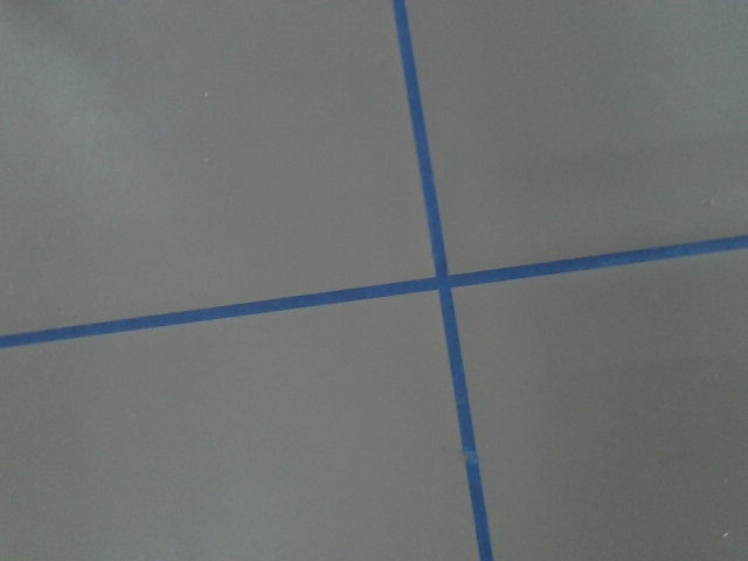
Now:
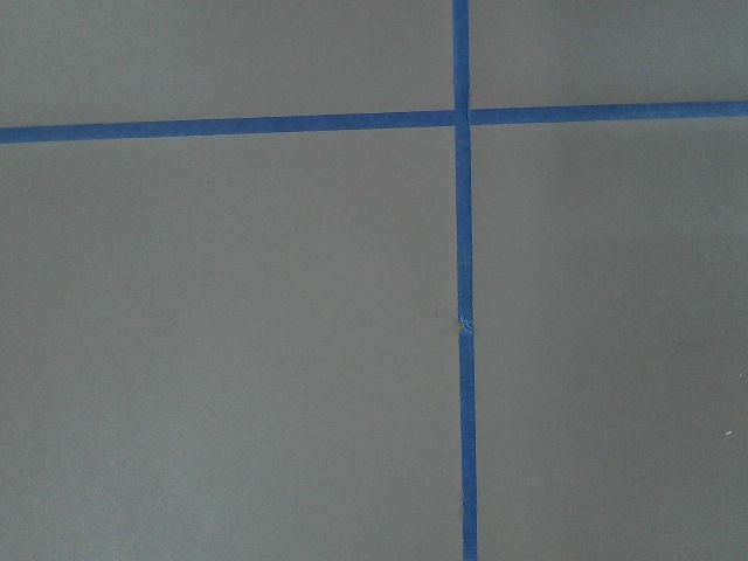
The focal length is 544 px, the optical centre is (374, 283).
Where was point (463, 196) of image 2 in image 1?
[454, 346]
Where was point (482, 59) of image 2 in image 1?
[456, 234]
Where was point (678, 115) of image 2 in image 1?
[627, 261]
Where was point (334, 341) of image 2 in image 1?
[359, 479]
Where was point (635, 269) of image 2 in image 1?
[611, 394]
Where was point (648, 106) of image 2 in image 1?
[600, 257]
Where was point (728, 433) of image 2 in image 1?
[723, 534]
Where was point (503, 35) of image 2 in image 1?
[471, 214]
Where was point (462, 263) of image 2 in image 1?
[460, 402]
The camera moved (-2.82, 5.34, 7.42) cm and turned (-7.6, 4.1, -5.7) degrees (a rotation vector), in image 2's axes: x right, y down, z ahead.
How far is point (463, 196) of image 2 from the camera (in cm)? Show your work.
Same point in image 1: (454, 346)
Lens distortion: small
With the camera's turn undone = (454, 346) rotated by (7.6, -4.1, 5.7) degrees = (411, 279)
Disparity in y = 279 − 196 = 83 px
Pixels from centre = 279 − 283 = -4 px
Depth = (focal length × move down − pixels from centre × move ahead) / disparity = (544 × 5.34 − (-4) × 7.42) / 83 = (2904.96 − (-29.68)) / 83 = 2934.64 / 83 = 35.4 cm
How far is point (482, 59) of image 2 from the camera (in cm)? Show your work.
Same point in image 1: (456, 234)
Lens distortion: small
With the camera's turn undone = (456, 234) rotated by (7.6, -4.1, 5.7) degrees = (426, 167)
Disparity in y = 167 − 59 = 108 px
Pixels from centre = 167 − 283 = -116 px
Depth = (focal length × move down − pixels from centre × move ahead) / disparity = (544 × 5.34 − (-116) × 7.42) / 108 = (2904.96 − (-860.72)) / 108 = 3765.68 / 108 = 34.9 cm
